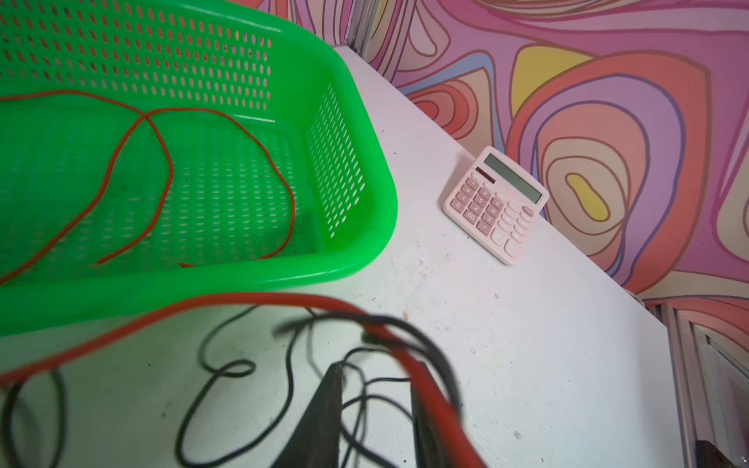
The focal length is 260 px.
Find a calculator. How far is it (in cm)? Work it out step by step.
Pixel: (495, 202)
Edges: (464, 175), (532, 231)
Size in the image = sqrt((532 - 464)^2 + (231 - 175)^2) = 88 px
Real size ≈ 11.9 cm
Depth = focal length * real size / size in the image = 260 * 11.9 / 88 = 35.2 cm
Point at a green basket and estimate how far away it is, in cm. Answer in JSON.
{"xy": [219, 55], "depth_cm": 25.7}
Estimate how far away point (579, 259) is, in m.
0.410
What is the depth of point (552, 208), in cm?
48.3
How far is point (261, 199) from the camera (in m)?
0.256
